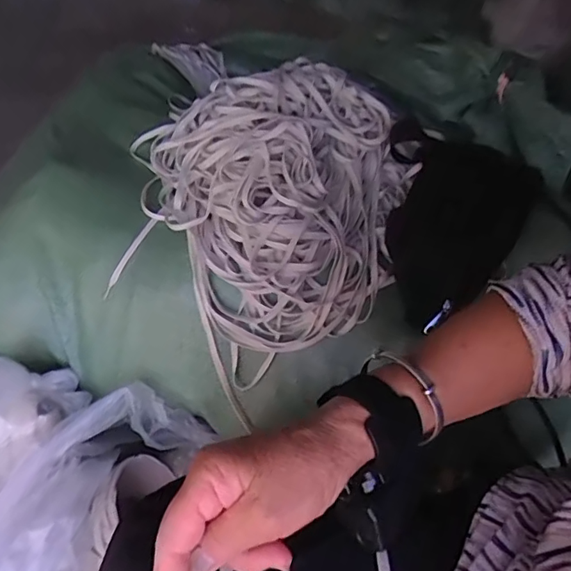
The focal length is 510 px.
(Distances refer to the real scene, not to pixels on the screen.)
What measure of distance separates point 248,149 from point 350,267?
0.580 feet

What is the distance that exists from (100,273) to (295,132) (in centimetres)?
28.8

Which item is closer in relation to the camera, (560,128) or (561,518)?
(561,518)

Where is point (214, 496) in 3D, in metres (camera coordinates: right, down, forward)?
(-0.037, 0.110, 0.263)

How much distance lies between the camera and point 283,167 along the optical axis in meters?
0.564

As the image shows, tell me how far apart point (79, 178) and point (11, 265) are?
0.139m

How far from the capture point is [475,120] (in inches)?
33.69

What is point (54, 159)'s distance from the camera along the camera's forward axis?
0.675m

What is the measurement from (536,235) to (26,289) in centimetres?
67.2

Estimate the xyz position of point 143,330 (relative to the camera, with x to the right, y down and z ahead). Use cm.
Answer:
(-16.9, 5.4, 60.2)

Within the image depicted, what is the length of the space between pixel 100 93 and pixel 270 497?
2.460ft

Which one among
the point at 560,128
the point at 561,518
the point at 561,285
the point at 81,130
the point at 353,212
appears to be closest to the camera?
the point at 561,518

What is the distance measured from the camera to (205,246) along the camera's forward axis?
1.892 ft

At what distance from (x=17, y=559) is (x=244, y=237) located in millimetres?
385

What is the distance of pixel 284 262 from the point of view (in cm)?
55.3

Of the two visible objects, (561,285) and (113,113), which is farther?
(113,113)

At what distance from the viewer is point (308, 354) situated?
1.915 ft

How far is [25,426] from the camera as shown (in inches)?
22.67

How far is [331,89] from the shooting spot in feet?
2.097

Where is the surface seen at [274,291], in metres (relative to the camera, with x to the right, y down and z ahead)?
(-0.012, 0.007, 0.563)

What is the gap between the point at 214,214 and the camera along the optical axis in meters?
0.588

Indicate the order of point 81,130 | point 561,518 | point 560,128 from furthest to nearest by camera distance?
point 560,128
point 81,130
point 561,518

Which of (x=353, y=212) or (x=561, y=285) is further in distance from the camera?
(x=353, y=212)
